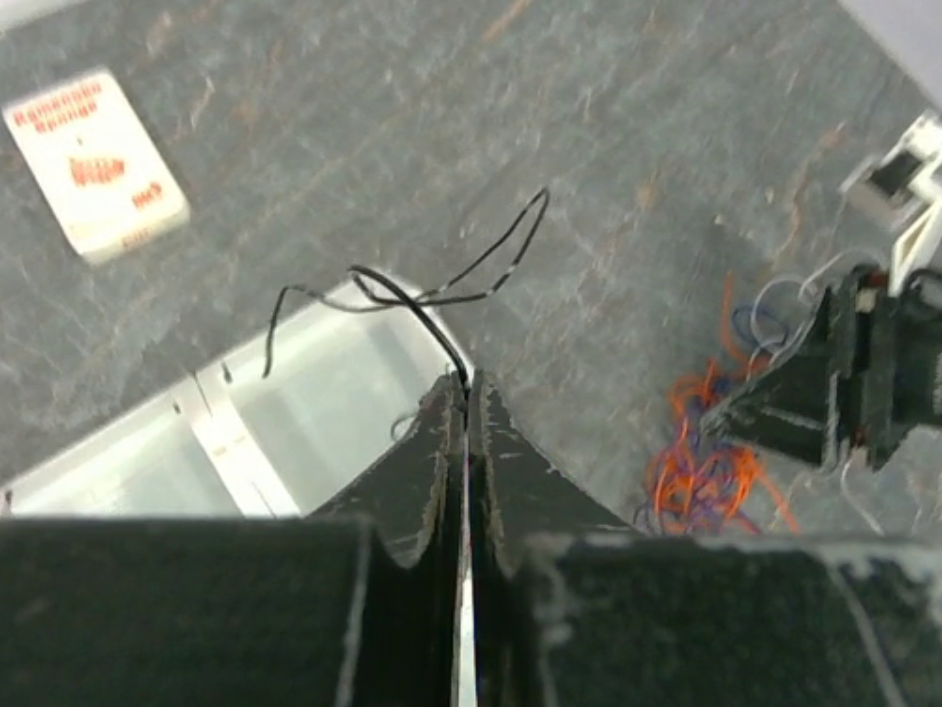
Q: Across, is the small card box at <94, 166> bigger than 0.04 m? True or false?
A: true
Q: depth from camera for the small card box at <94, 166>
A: 0.441 m
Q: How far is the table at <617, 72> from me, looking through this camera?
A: 0.554 m
